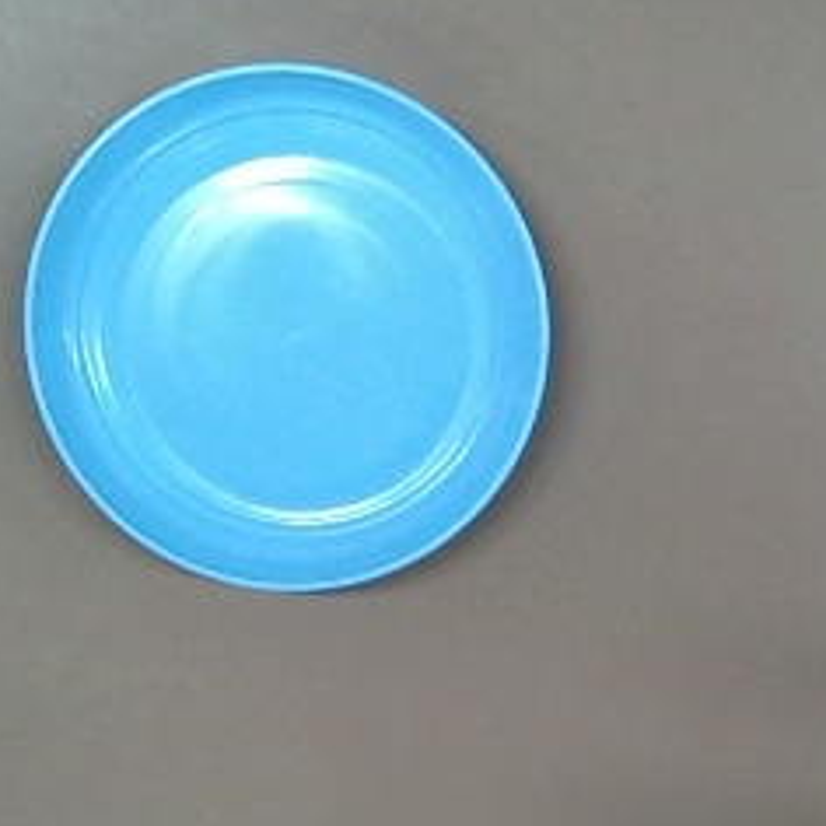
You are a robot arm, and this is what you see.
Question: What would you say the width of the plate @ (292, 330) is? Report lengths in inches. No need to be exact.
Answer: 8 in

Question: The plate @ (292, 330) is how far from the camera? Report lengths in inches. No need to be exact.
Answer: 21 in

